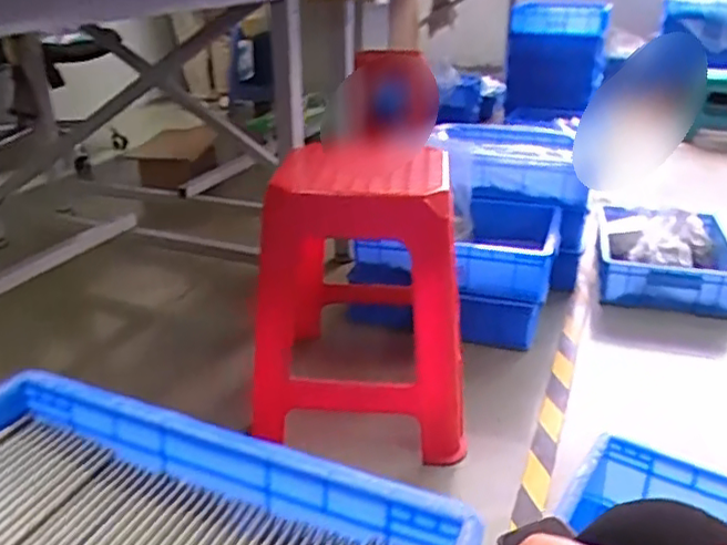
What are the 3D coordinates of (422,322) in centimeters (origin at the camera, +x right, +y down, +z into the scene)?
(8.9, 7.6, 102.2)

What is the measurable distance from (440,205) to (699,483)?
1.541ft

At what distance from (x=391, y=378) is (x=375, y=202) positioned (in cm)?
51.3

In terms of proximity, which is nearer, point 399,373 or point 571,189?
point 399,373

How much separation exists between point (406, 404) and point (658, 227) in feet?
2.760

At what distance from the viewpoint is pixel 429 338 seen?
40.45 inches

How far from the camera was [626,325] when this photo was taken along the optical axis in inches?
55.09

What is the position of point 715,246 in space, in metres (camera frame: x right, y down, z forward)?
(0.795, -0.059, 1.540)

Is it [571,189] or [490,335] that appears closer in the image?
[490,335]

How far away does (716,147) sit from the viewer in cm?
244.9

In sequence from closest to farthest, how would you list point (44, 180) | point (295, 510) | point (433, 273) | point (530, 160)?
1. point (295, 510)
2. point (433, 273)
3. point (530, 160)
4. point (44, 180)

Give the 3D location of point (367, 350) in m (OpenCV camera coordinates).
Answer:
(0.007, 0.150, 1.313)

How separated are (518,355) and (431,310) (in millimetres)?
413

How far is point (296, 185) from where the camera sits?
1.018 meters

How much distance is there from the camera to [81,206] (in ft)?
6.072

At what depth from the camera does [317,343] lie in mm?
1263

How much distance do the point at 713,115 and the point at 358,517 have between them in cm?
253.0

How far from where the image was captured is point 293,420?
1049 millimetres

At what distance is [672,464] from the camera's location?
0.783 m

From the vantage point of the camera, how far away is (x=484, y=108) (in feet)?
9.278

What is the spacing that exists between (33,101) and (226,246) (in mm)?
777

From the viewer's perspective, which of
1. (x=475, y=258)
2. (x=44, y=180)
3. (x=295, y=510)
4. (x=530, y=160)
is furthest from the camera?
(x=44, y=180)

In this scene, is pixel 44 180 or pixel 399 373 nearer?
pixel 399 373
